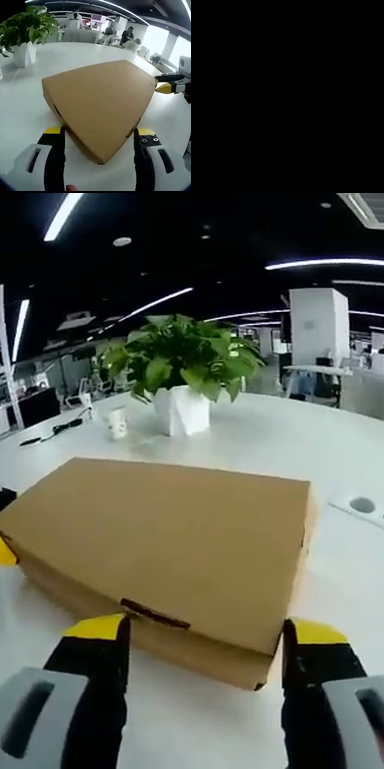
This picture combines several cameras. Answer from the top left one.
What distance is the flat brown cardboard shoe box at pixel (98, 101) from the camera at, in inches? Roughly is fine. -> I'd say 5 in.
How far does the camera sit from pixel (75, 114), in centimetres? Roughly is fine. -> 9 cm or so.
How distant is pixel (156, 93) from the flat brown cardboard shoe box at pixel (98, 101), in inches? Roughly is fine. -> Roughly 15 in.
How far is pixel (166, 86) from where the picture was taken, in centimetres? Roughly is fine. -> Looks like 17 cm.
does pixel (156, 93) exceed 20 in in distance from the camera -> Nope
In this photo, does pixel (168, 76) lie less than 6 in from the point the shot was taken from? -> Nope
